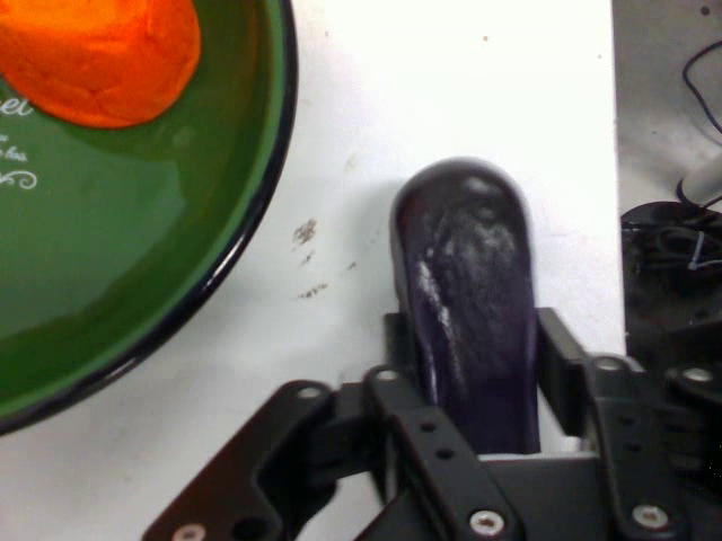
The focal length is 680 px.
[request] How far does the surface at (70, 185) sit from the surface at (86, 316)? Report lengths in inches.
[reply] 1.7 inches
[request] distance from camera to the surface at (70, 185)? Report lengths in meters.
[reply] 0.215 meters
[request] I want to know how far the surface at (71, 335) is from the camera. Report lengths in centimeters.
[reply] 19.9 centimeters
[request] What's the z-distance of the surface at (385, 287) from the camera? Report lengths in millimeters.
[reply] 216 millimeters
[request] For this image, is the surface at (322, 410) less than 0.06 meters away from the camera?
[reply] no
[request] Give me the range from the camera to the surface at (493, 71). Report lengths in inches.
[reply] 9.3 inches
